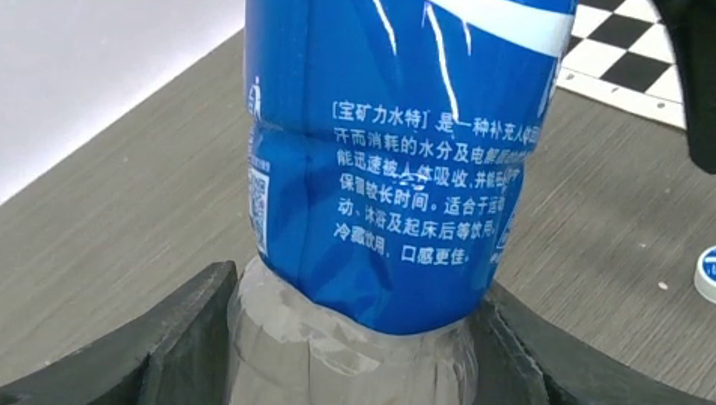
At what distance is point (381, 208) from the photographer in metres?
0.10

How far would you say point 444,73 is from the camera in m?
0.09

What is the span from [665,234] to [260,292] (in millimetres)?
330

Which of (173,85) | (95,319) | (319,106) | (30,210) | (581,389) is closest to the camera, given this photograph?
(581,389)

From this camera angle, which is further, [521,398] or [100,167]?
[100,167]

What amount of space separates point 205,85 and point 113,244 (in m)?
0.20

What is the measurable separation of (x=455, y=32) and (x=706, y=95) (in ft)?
0.60

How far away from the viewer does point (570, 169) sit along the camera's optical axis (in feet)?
1.43

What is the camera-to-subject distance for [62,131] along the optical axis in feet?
2.14

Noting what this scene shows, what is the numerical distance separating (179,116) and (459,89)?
570mm

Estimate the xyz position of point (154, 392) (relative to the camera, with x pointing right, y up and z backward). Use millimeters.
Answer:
(-28, -26, -89)

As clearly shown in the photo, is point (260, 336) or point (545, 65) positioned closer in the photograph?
point (545, 65)

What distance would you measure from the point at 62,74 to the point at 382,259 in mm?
622

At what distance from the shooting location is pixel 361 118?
0.309ft

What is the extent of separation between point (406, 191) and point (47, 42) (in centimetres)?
61.7

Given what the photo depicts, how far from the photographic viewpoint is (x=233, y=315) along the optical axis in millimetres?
126

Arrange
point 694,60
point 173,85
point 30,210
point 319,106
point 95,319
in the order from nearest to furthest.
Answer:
point 319,106
point 694,60
point 95,319
point 30,210
point 173,85

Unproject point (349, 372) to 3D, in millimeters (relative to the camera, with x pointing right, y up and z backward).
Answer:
(-1, -30, -114)

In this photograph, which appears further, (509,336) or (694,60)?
(694,60)

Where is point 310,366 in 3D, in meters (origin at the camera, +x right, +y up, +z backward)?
(-0.008, -0.029, -0.115)

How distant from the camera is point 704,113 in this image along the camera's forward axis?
24.1cm

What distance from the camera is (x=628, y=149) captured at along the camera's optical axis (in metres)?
0.43

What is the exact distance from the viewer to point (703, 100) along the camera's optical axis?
0.779 ft
